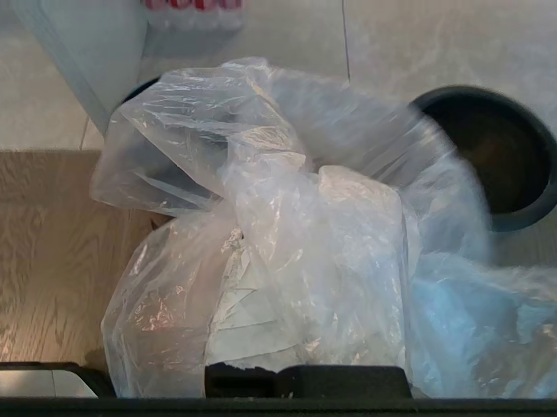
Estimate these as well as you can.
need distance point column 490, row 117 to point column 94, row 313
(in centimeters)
around 71.4 cm
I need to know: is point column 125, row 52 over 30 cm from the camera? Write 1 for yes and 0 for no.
1
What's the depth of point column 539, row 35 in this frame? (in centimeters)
around 100.1 cm
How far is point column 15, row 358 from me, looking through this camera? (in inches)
around 24.6 in
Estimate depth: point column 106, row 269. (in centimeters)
around 69.6 cm
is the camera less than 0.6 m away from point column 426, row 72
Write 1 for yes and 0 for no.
0
